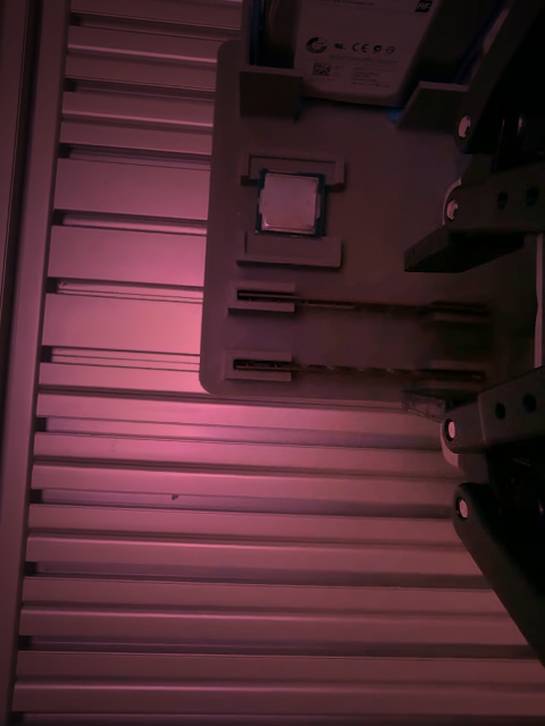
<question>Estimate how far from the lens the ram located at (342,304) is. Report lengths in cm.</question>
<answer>25.3</answer>
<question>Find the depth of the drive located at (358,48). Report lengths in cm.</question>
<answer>21.5</answer>
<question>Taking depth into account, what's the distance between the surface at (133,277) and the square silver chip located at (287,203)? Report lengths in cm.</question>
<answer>9.6</answer>
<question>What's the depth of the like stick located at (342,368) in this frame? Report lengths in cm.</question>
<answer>25.3</answer>
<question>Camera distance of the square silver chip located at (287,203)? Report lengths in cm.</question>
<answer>24.4</answer>
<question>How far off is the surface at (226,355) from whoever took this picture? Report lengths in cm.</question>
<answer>23.1</answer>
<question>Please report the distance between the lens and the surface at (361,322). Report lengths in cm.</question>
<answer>25.5</answer>
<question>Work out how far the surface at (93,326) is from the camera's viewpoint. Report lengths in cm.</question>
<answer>25.3</answer>
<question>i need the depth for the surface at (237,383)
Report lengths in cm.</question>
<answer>24.8</answer>
